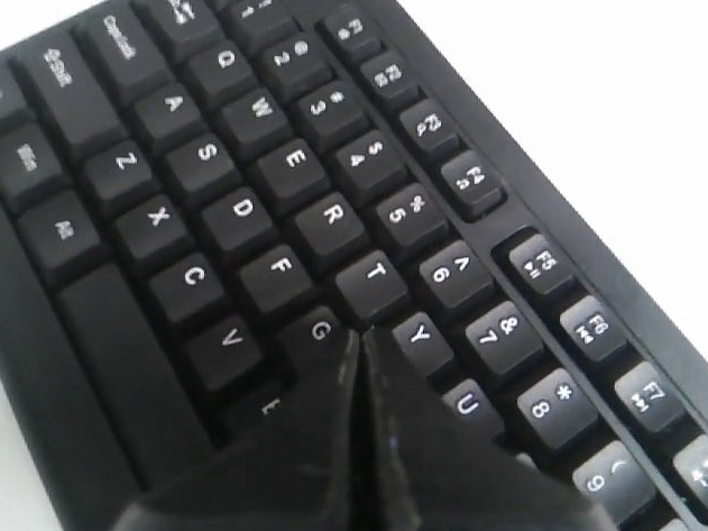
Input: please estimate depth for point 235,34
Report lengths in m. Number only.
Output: 0.157
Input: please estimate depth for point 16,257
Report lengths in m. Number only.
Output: 0.140
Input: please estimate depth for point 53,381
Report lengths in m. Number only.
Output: 0.131
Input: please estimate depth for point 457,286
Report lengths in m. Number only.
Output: 0.134
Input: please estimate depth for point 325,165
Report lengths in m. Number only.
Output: 0.146
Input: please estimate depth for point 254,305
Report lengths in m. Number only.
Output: 0.132
